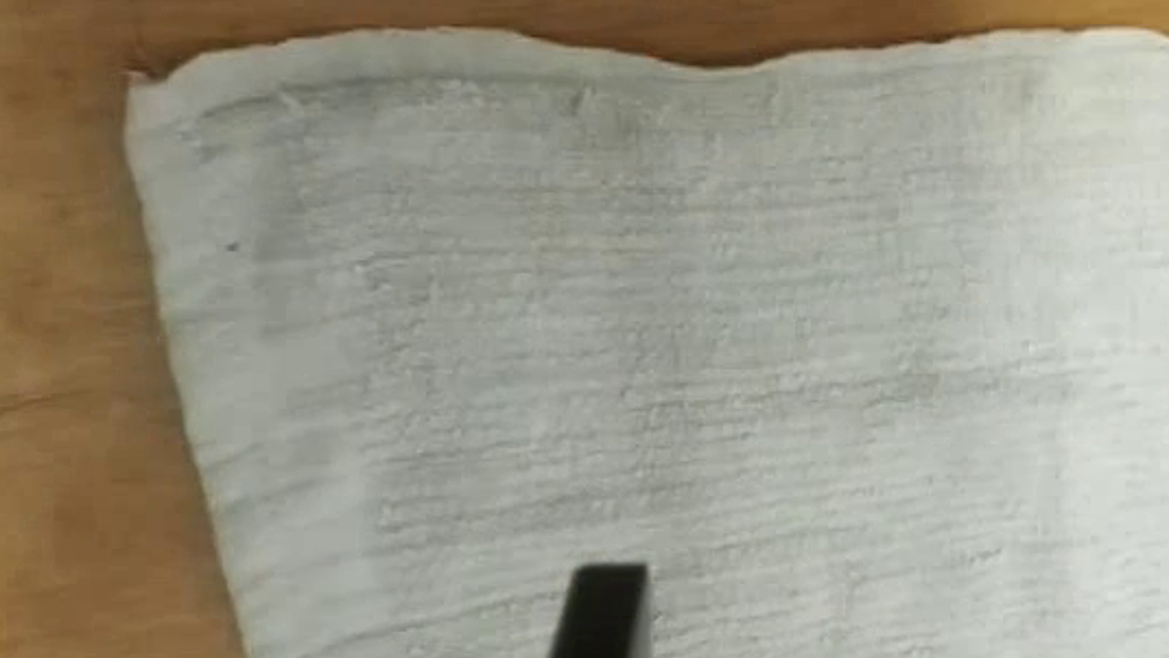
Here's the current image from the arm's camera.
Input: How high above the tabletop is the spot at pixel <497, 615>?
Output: 0.0 inches
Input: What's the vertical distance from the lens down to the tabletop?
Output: 13.2 inches
